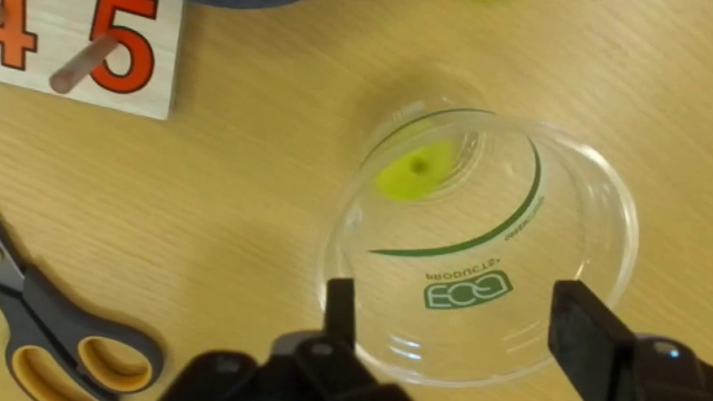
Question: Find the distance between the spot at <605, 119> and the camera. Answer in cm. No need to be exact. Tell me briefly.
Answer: The camera sees the spot at <605, 119> at a depth of 27 cm.

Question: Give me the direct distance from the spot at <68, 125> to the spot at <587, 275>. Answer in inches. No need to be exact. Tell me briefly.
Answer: The distance separating the spot at <68, 125> and the spot at <587, 275> is roughly 10 in.

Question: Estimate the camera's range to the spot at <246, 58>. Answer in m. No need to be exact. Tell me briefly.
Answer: In this image, the depth of the spot at <246, 58> is roughly 0.25 m.

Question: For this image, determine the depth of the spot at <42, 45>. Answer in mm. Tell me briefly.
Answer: The spot at <42, 45> has a depth from the camera of 234 mm.

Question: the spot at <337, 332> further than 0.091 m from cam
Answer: yep

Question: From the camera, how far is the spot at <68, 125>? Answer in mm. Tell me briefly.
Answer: In this image, the depth of the spot at <68, 125> is roughly 260 mm.

